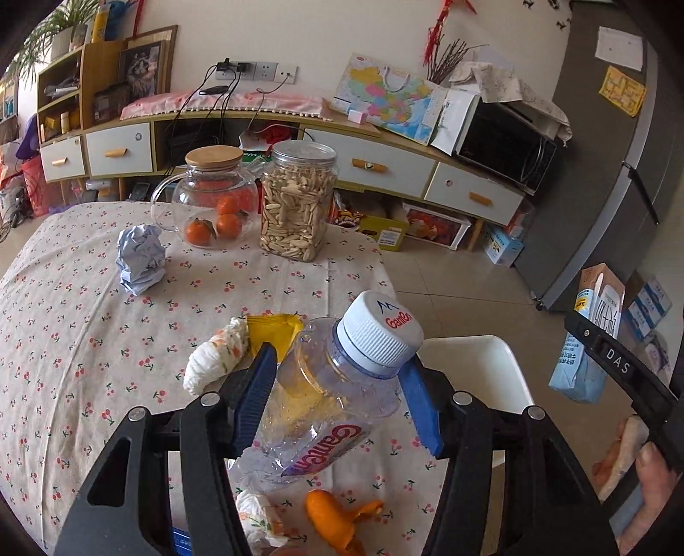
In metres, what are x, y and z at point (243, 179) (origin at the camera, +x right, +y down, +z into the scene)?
(-0.133, -0.148, 0.340)

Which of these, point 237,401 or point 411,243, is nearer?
point 237,401

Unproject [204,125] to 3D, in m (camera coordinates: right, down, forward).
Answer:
(-0.471, -0.559, 0.726)

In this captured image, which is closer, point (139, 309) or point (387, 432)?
point (387, 432)

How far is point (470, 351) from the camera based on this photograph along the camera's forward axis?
42.9 centimetres

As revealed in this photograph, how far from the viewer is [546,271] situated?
0.95m

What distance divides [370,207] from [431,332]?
56.7 centimetres

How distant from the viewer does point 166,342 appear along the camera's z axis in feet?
0.78

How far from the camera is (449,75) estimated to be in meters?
0.75

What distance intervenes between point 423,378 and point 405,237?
3.560ft

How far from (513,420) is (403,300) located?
2.592 feet

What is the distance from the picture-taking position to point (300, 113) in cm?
72.8

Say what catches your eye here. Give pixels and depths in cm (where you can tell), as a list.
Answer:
- crumpled tissue (218, 359): 21.6 cm
- crushed clear plastic bottle (325, 402)
- yellow wrapper (274, 332): 26.8 cm
- sideboard (385, 163): 84.2 cm
- white bin (475, 368): 46.1 cm
- flowered tablecloth (86, 342)

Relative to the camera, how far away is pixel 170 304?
0.27 m

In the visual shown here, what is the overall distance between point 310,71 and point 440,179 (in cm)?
68.3

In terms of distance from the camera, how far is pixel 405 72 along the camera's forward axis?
78.1cm

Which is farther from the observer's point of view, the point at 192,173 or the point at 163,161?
the point at 163,161

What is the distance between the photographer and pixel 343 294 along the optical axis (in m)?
0.35
